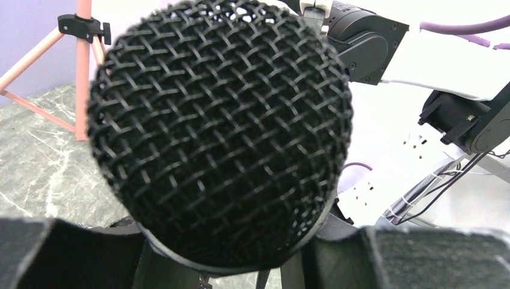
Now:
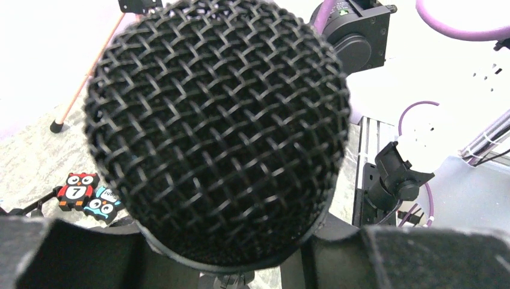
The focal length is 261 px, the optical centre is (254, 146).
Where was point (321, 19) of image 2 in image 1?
hidden
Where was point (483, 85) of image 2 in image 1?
[407, 150]
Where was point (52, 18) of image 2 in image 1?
out of view
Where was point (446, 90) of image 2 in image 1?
[372, 154]
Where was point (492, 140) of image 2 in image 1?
[408, 202]
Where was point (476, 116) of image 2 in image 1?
[403, 177]
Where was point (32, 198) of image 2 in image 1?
out of view
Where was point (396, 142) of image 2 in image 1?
[335, 198]
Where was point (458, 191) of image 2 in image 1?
hidden
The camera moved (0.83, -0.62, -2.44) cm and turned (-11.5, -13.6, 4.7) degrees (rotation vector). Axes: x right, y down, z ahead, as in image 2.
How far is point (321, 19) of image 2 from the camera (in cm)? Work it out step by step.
Match in image 1: hidden, so can't triangulate
Depth by eye ≈ 25.6 cm
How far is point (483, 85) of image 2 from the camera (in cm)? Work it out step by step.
Match in image 1: (407, 150)
Lens distortion: small
With the camera's turn undone = (407, 150) rotated by (11.5, 13.6, -4.7) degrees = (509, 74)
Disparity in x = 509 − 483 = 26 px
Pixels from centre = 509 − 254 = 255 px
Depth = (focal length × move right − pixels from centre × move ahead) ÷ disparity = (261 × 0.83 − 255 × (-2.44)) ÷ 26 = (216.63 − (-622.2)) ÷ 26 = 838.83 ÷ 26 = 32.3 cm
